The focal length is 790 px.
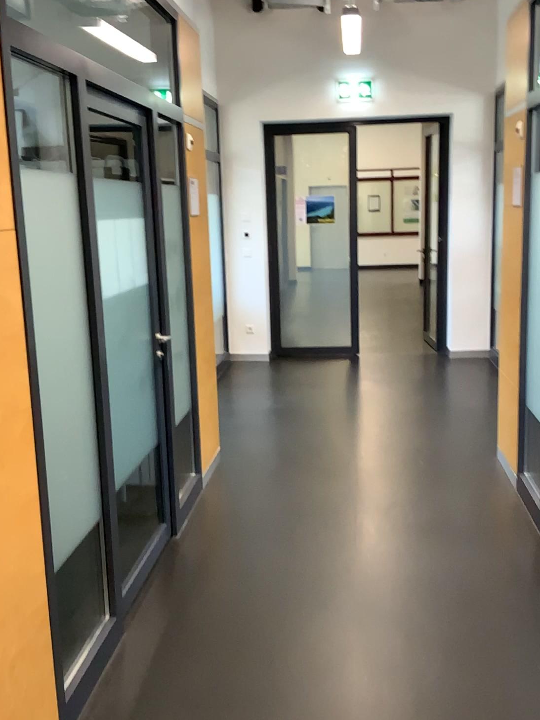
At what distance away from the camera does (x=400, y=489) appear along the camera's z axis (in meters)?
4.48

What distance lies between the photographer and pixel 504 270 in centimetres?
455

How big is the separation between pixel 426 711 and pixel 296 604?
83 centimetres

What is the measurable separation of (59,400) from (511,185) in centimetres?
287

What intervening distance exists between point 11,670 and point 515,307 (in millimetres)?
3142

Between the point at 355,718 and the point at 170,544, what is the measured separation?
1590 mm

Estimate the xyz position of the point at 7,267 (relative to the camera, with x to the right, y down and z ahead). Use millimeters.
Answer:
(-666, -237, 2030)

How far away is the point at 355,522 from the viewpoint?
4053 mm

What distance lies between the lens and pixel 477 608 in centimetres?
316

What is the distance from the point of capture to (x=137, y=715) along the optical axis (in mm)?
2604

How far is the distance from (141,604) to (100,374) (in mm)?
1065

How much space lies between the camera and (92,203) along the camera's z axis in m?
3.20

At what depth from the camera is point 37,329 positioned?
238cm

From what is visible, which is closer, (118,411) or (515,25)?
(118,411)

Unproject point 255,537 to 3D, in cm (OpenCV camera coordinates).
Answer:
(-7, 88, 394)

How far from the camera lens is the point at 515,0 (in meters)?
4.03

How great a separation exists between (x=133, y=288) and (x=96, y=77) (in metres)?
0.99

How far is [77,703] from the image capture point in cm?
262

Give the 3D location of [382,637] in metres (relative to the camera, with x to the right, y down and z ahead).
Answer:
(0.42, 1.04, 2.98)
